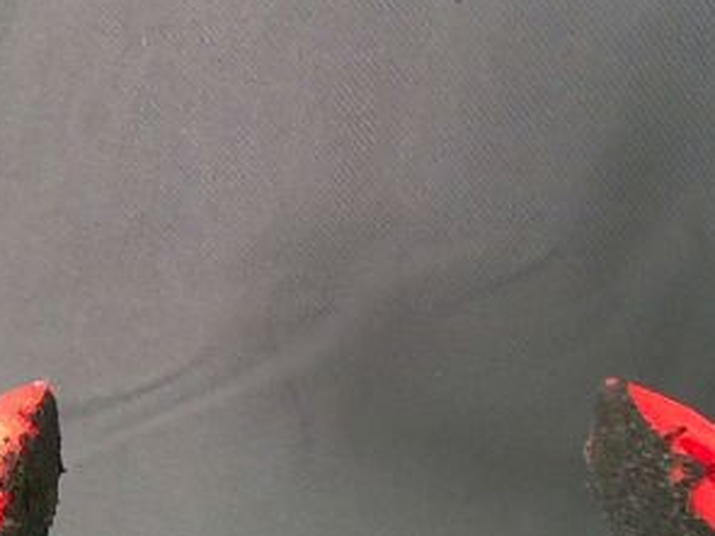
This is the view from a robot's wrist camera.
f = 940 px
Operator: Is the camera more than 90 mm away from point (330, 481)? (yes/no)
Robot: Yes.
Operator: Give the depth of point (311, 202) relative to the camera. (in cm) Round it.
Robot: 19
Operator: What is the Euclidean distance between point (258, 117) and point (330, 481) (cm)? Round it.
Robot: 8
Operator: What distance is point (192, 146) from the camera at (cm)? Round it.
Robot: 18
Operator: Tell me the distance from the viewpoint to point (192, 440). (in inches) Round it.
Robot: 8
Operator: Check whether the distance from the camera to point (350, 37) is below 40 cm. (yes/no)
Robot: Yes.
